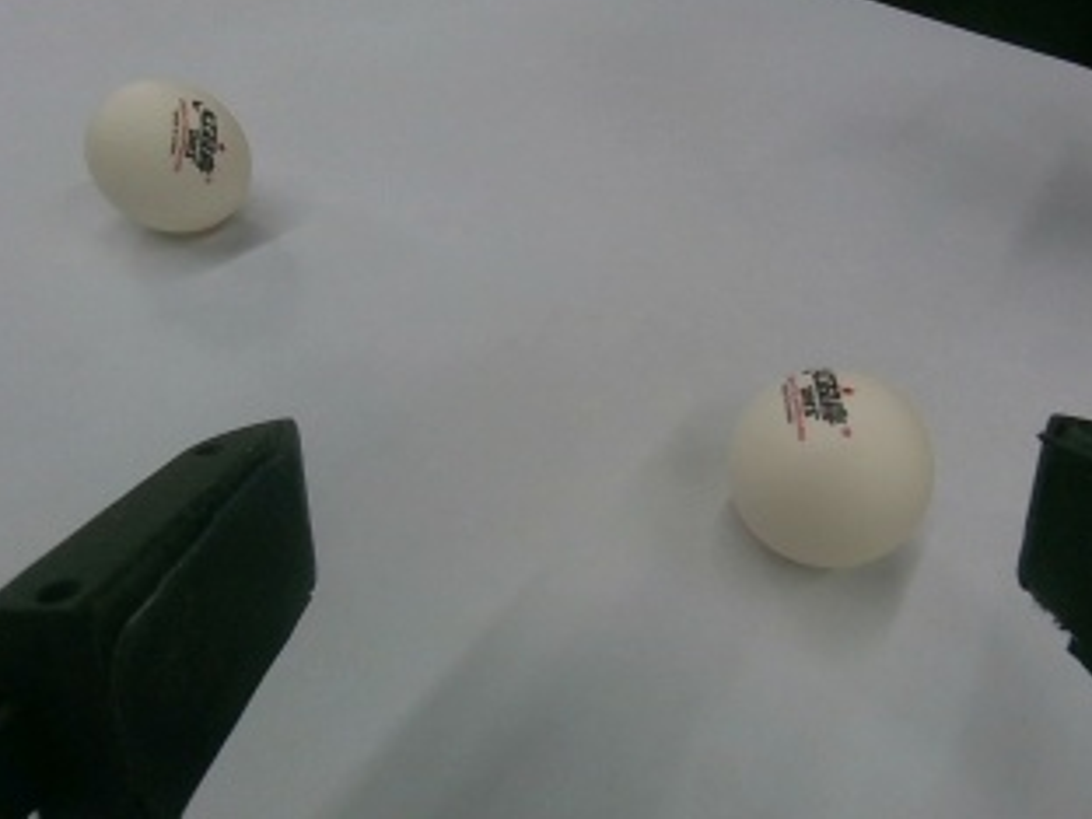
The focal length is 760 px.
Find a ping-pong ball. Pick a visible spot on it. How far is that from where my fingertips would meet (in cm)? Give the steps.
Where the fingertips would meet: at (653, 449), depth ~ 11.4 cm
Ping-pong ball: at (831, 453), depth ~ 13.7 cm
Forward = object depth - fingertip depth = 13.7 - 11.4 = 2.3 cm
Right of the fingertips ~ 3.4 cm
Down from the fingertips ~ 0.2 cm
Distance = sqrt(forward**2 + right**2 + down**2) = sqrt(2.3**2 + 3.4**2 + 0.2**2) = 4.1 cm
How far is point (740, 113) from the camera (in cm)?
32.6
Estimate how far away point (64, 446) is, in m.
0.159
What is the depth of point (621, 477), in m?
0.173
